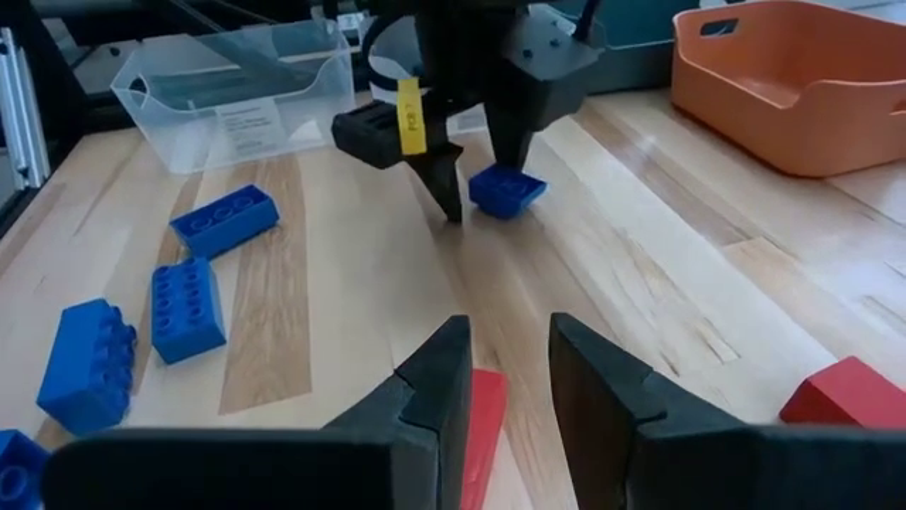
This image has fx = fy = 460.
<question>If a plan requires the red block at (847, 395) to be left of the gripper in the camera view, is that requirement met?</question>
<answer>no</answer>
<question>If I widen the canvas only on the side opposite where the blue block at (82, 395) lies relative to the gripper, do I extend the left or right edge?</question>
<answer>right</answer>
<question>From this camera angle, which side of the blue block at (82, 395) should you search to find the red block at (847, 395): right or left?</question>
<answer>right</answer>
